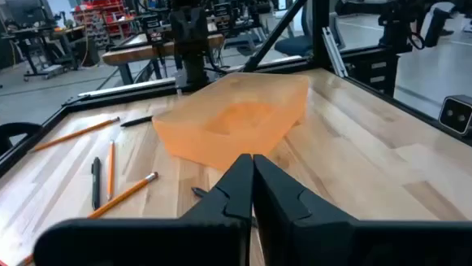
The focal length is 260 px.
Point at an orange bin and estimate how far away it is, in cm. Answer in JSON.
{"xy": [234, 119], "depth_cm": 54.0}
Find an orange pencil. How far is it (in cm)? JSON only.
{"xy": [73, 135], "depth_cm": 57.9}
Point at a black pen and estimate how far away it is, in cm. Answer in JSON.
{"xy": [95, 167], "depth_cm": 44.1}
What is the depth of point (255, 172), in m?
0.088
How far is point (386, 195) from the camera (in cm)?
30.5
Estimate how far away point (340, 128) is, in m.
0.452
